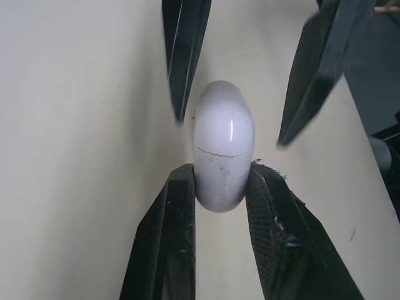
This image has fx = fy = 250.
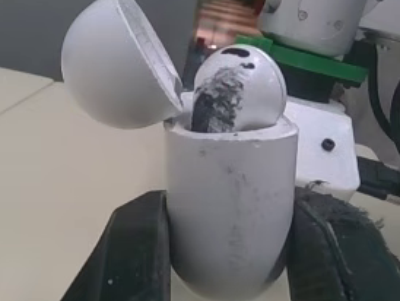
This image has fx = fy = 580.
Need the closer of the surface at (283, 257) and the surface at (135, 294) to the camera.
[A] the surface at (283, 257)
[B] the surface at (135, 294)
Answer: [B] the surface at (135, 294)
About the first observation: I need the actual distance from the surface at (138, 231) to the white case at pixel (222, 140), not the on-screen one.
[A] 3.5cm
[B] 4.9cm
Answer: [A] 3.5cm
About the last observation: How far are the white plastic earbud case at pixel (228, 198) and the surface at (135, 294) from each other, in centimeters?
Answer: 2.1cm
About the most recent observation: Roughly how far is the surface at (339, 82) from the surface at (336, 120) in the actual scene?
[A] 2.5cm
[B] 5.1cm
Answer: [A] 2.5cm
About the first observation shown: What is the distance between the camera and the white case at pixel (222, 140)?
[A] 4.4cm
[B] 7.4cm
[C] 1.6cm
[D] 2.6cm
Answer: [B] 7.4cm
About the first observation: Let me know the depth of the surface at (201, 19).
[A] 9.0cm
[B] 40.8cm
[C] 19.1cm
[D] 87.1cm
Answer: [A] 9.0cm
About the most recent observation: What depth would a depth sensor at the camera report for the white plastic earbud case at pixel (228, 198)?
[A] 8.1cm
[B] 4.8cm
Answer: [A] 8.1cm
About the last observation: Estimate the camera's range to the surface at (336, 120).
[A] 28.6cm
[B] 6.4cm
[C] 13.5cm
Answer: [A] 28.6cm
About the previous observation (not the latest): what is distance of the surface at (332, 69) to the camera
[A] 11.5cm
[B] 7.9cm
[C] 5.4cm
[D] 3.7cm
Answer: [B] 7.9cm
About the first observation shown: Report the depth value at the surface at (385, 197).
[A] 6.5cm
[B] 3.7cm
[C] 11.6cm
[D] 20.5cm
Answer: [D] 20.5cm
